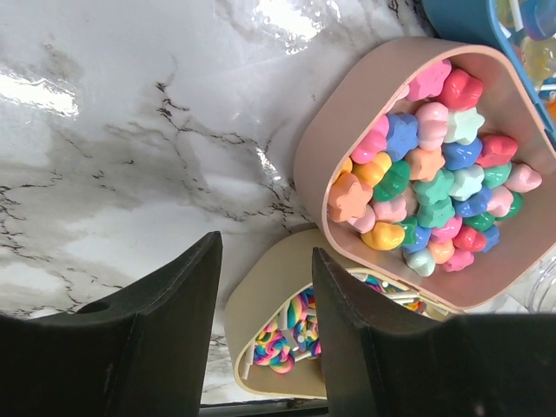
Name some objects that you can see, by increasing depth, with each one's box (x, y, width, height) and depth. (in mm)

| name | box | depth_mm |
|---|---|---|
| beige plastic container | [295, 37, 261, 273] | 132 |
| colorful heart bead | [407, 59, 45, 43] | 151 |
| colorful heart bead | [351, 115, 38, 49] | 152 |
| colorful heart bead | [328, 174, 45, 48] | 154 |
| colorful heart bead | [437, 69, 46, 42] | 155 |
| colorful heart bead | [415, 103, 33, 47] | 160 |
| colorful heart bead | [386, 114, 33, 48] | 162 |
| colorful heart bead | [353, 152, 39, 35] | 162 |
| colorful heart bead | [374, 161, 36, 41] | 171 |
| colorful heart bead | [444, 108, 41, 37] | 171 |
| colorful heart bead | [406, 148, 39, 34] | 176 |
| colorful heart bead | [361, 222, 44, 29] | 186 |
| colorful heart bead | [442, 139, 40, 31] | 188 |
| colorful heart bead | [413, 169, 41, 37] | 190 |
| colorful heart bead | [448, 165, 36, 37] | 196 |
| colorful heart bead | [416, 197, 39, 31] | 203 |
| colorful heart bead | [504, 163, 38, 30] | 210 |
| colorful heart bead | [431, 215, 31, 28] | 219 |
| colorful heart bead | [453, 225, 33, 27] | 225 |
| colorful heart bead | [441, 248, 33, 24] | 242 |

